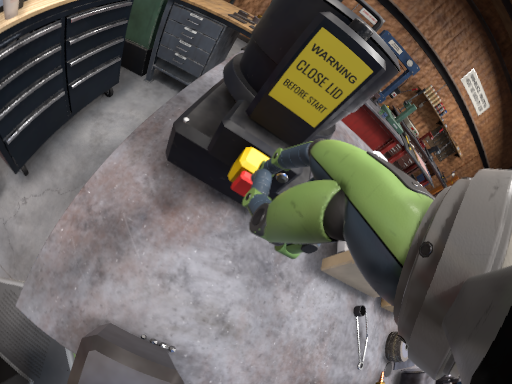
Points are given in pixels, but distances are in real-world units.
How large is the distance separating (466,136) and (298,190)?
5549 millimetres

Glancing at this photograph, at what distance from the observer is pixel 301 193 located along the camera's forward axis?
89mm

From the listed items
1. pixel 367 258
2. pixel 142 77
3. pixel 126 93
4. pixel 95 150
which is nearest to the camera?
pixel 367 258

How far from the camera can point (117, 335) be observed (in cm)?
18.1

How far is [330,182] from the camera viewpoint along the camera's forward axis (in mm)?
84

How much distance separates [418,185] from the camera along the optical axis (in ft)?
0.200

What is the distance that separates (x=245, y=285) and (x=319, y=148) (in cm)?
34.6

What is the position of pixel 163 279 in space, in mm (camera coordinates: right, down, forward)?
(-158, 149, 311)

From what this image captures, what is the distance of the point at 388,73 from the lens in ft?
0.829

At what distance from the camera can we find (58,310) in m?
0.186

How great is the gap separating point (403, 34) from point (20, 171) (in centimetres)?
486.8

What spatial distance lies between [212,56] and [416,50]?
351.8cm

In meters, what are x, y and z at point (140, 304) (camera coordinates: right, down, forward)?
(-0.188, 0.183, 0.271)

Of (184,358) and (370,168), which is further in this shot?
(184,358)

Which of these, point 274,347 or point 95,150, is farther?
point 95,150

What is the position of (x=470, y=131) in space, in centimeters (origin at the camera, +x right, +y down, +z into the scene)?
(469.7, -132.5, 270.6)

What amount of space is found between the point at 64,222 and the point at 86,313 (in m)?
0.159

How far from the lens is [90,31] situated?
63.7cm

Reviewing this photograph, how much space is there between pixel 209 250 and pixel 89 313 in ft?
0.830

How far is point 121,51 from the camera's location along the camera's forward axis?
3.408ft

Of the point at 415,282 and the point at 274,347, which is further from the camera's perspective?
the point at 274,347

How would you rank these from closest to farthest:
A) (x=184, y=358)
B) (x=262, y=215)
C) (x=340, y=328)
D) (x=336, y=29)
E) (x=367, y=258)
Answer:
1. (x=367, y=258)
2. (x=262, y=215)
3. (x=336, y=29)
4. (x=184, y=358)
5. (x=340, y=328)

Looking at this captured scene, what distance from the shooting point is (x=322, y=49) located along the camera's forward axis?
18.4 cm
